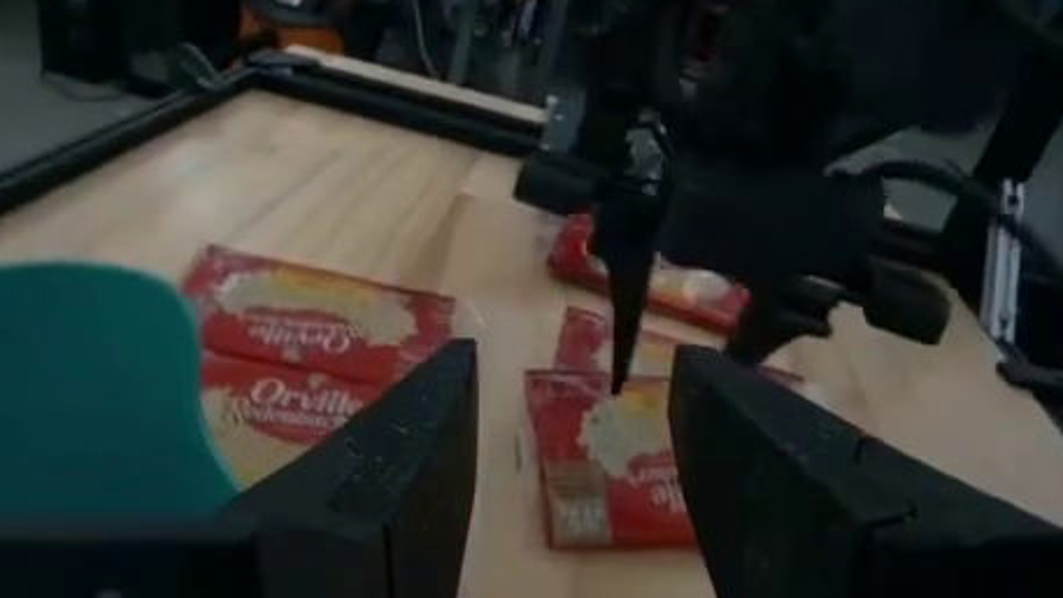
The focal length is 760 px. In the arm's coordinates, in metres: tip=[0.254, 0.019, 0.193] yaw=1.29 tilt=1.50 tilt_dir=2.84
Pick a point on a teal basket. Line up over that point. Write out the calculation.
Teal basket: at (59, 436)
Spot straight below the gripper: below the picture
Error right in the picture ≈ -0.135 m
Error up in the picture ≈ 0.108 m
Picture right, in the arm's axes = (cos(yaw), sin(yaw)) = (cos(1.29), sin(1.29)) = (0.277, 0.961)
Picture up, in the arm's axes = (-sin(yaw), cos(yaw)) = (-0.961, 0.277)
Move = error right × picture right + error up × picture up = -0.135 × (0.277, 0.961) + 0.108 × (-0.961, 0.277) = (-0.141, -0.100) m
Goal = tip + move = (0.254, 0.019) + (-0.141, -0.100) = (0.113, -0.081) m
Distance to move = √((-0.141)² + (-0.100)²) = 0.173 m
Lined up to begin with (within 0.02 m)? 0.173 ≥ 0.02, so no
